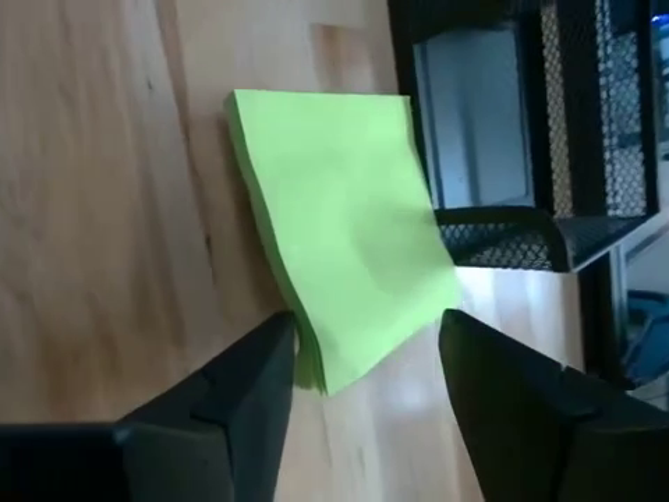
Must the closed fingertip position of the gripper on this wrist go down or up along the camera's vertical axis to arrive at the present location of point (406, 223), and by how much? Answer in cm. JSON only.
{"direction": "up", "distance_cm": 2.8}

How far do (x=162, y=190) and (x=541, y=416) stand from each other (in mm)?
93

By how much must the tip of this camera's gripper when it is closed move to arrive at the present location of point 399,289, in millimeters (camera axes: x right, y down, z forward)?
(11, -7, 41)

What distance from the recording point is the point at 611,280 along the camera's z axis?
277 mm

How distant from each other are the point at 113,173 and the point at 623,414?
106mm

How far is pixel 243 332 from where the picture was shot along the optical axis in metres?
0.13

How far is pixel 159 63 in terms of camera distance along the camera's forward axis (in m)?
0.11

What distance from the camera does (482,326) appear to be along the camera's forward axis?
9.5 centimetres

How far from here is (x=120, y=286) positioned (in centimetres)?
10.4

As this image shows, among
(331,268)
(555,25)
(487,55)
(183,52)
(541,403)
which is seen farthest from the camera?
(555,25)

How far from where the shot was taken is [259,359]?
0.252 feet

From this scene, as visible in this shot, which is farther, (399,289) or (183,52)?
(399,289)

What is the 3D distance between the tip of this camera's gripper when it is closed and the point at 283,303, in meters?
0.04

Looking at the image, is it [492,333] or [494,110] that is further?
[494,110]

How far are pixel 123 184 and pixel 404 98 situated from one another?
104 mm

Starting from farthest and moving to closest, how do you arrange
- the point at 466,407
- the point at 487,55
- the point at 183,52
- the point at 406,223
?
the point at 487,55 → the point at 406,223 → the point at 183,52 → the point at 466,407

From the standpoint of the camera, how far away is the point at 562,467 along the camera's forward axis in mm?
61

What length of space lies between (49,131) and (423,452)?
166mm

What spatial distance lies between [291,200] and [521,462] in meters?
0.09

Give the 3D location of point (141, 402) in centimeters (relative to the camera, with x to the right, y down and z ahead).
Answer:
(-4.6, 3.6, 10.7)

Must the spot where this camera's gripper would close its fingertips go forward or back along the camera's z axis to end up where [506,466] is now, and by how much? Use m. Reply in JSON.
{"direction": "back", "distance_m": 0.033}

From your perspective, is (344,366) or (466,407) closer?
(466,407)

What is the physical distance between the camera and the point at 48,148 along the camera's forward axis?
94 mm

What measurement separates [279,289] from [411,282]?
4.8 centimetres

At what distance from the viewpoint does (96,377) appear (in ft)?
0.33

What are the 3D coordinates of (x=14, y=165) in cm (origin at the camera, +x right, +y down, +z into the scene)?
(-6.4, -1.7, 9.0)

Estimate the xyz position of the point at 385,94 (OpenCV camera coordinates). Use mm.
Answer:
(18, -56, 163)
